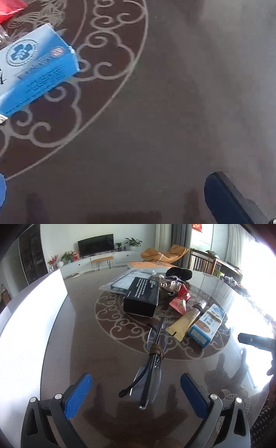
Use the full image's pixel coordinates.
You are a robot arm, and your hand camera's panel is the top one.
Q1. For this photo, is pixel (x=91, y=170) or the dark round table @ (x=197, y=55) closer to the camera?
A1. pixel (x=91, y=170)

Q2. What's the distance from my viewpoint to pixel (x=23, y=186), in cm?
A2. approximately 11.8 centimeters

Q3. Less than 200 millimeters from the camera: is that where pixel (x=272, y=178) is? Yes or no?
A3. yes

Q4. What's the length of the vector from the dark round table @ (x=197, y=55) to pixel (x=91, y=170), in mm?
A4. approximately 110 millimeters

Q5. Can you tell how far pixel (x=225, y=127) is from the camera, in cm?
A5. approximately 14.2 centimeters

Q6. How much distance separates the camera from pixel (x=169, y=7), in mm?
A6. approximately 197 millimeters

